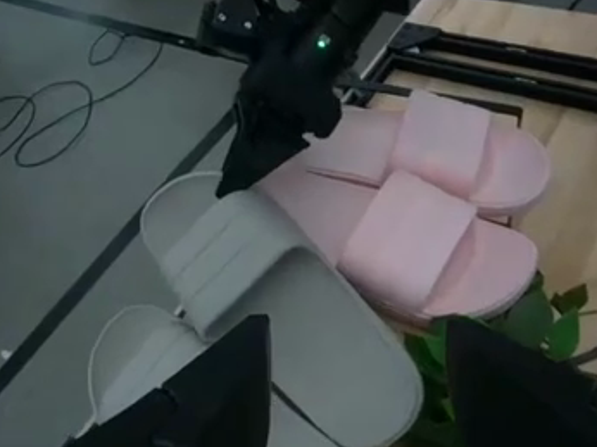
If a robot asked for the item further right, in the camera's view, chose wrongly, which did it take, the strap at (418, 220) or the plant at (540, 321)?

The strap.

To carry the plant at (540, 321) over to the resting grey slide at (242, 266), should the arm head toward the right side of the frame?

No.

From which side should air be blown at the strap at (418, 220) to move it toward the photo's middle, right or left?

Right.

